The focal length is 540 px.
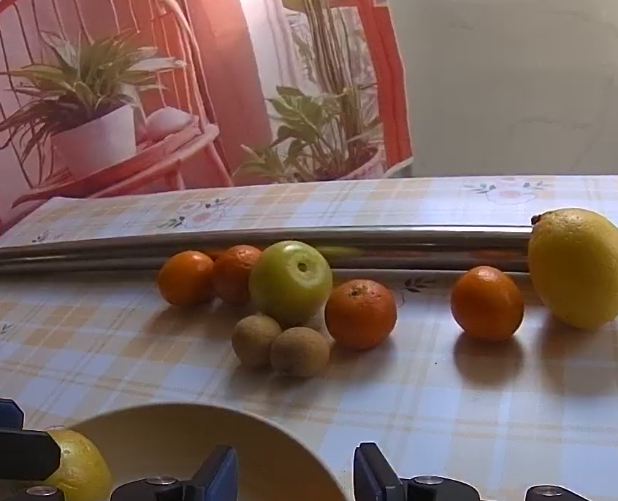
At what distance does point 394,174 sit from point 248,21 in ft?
1.708

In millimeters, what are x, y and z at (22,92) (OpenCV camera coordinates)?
(-421, -250, 713)

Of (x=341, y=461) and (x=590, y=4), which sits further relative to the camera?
(x=590, y=4)

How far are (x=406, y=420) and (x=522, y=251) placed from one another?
12.7 centimetres

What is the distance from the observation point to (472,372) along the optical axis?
0.824 feet

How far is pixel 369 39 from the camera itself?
1122mm

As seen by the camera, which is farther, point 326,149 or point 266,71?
point 326,149

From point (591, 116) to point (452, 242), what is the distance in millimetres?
1167

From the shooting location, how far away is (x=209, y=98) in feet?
3.044

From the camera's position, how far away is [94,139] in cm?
80.6

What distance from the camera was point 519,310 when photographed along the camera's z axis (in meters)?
0.254

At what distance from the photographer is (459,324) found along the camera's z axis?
269mm

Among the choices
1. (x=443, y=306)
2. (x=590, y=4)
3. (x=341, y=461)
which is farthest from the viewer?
(x=590, y=4)

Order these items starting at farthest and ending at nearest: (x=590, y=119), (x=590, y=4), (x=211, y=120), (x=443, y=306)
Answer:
(x=590, y=119) > (x=590, y=4) > (x=211, y=120) > (x=443, y=306)

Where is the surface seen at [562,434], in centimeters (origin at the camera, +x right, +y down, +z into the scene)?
(10.9, 7.5, 20.5)

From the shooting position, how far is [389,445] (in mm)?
224

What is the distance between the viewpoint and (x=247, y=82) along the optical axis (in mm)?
968

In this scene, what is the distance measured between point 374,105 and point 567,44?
522 mm

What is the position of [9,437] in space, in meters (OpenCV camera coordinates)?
(-0.109, 0.065, 0.168)

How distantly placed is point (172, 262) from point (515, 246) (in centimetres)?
21.5

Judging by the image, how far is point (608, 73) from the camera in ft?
3.815

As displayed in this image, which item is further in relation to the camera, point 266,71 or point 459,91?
point 459,91

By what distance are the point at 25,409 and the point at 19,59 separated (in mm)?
609
